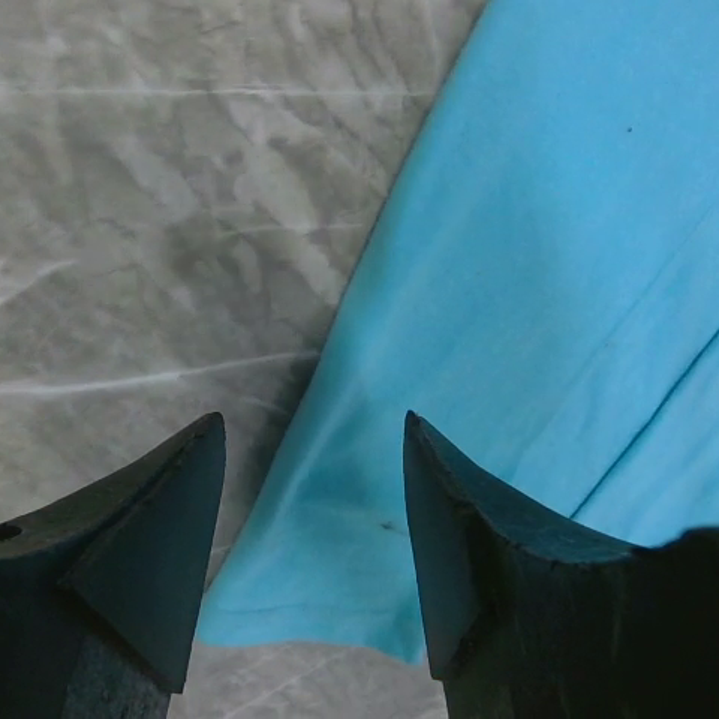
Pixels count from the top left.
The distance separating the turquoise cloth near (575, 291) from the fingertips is 104 millimeters.
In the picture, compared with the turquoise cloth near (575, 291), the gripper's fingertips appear lower.
